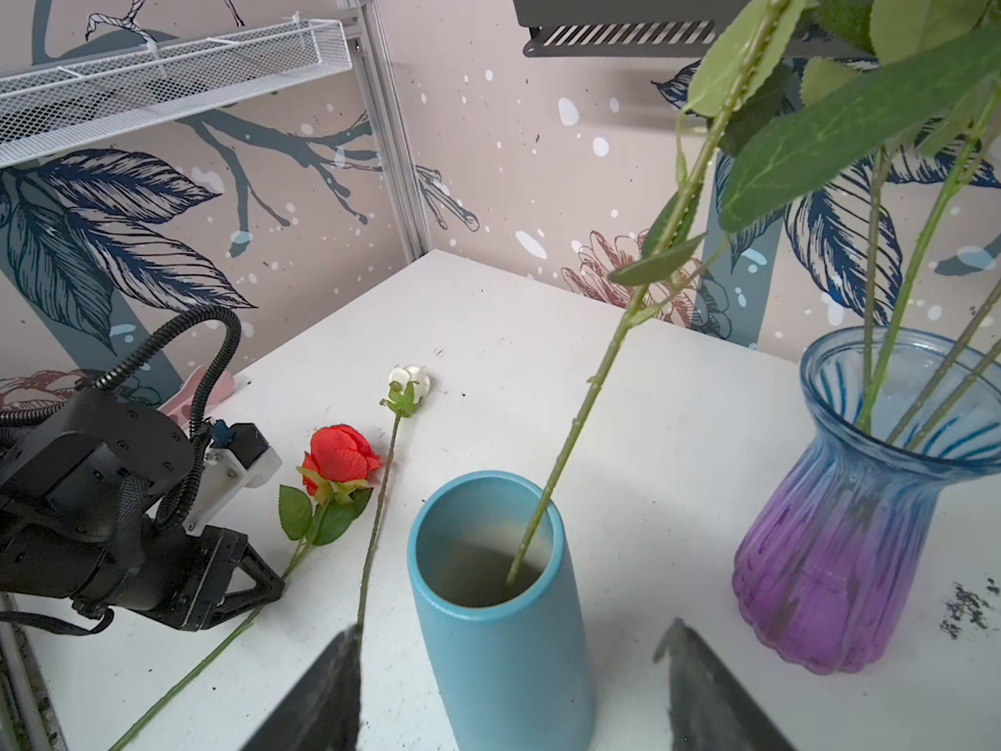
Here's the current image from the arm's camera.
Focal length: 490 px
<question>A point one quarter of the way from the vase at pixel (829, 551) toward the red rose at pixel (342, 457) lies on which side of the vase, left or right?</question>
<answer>left</answer>
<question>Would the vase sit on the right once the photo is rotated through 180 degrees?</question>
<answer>no</answer>
